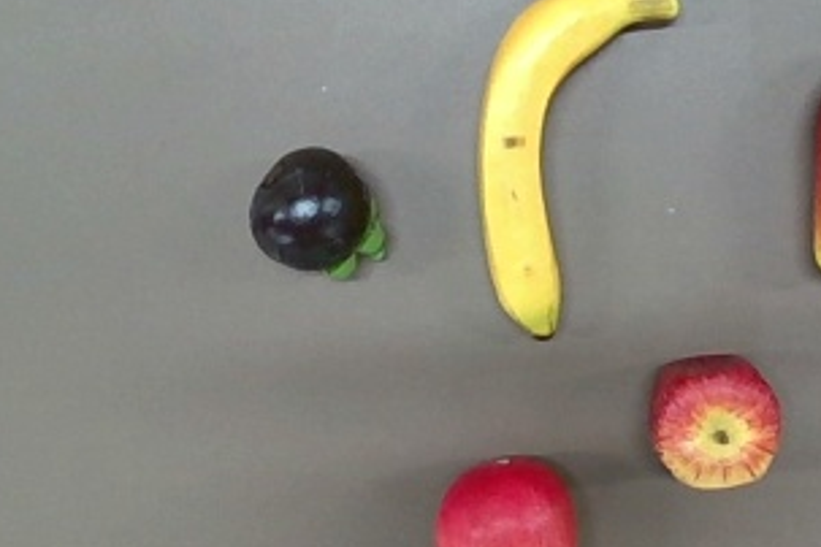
Q: Swiping on a touchscreen showing this image from the round red pomegranate straight over to the apple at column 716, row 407, would the swipe go right or left?
[A] left [B] right
A: B
Q: Going left to right through the image, is the apple the first of the round red pomegranate and the apple you would count?
[A] yes [B] no
A: B
Q: Would the banana get closer to the centre if the camera's view shifted left?
[A] yes [B] no
A: B
Q: If this photo were printed and then turned round through a full circle, which side would the banana be on, left or right?
[A] left [B] right
A: B
Q: Trimming the image upward from its lower edge, which of the round red pomegranate or the banana is the last to be trimmed off?
[A] the banana [B] the round red pomegranate
A: A
